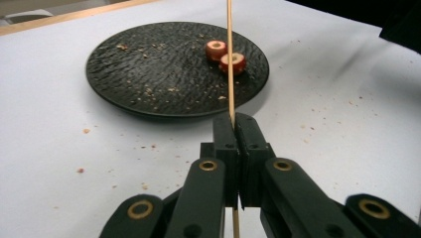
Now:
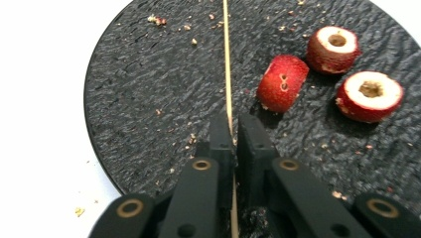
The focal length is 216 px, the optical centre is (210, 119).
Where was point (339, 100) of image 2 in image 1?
[220, 67]
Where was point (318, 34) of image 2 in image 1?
[208, 44]
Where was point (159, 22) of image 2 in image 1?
[123, 47]
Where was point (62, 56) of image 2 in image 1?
[62, 71]
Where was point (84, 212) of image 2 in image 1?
[90, 131]
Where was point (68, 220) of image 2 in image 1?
[81, 136]
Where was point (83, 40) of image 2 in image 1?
[75, 63]
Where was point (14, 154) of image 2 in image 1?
[40, 115]
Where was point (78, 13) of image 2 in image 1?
[69, 52]
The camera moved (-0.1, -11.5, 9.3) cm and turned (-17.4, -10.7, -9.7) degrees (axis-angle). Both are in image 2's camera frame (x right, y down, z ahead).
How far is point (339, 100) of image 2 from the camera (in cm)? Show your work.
In image 1: (220, 67)
Lens distortion: small
Corrected for the turn = (220, 67) rotated by (17.4, 10.7, 9.7) degrees = (282, -7)
Shift in y = -7 − 100 = -107 px
Pixels from centre = -7 − 119 = -126 px
Depth = (focal length × move down − pixels from centre × move ahead) ÷ shift = (216 × (-11.5) − (-126) × 9.3) ÷ (-107) = (-2484 − (-1171.8)) ÷ (-107) = -1312.2 ÷ (-107) = 12.3 cm
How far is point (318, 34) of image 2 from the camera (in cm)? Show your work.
In image 1: (208, 44)
Lens distortion: small
Corrected for the turn = (208, 44) rotated by (17.4, 10.7, 9.7) degrees = (274, -39)
Shift in y = -39 − 34 = -73 px
Pixels from centre = -39 − 119 = -158 px
Depth = (focal length × move down − pixels from centre × move ahead) ÷ shift = (216 × (-11.5) − (-158) × 9.3) ÷ (-73) = (-2484 − (-1469.4)) ÷ (-73) = -1014.6 ÷ (-73) = 13.9 cm
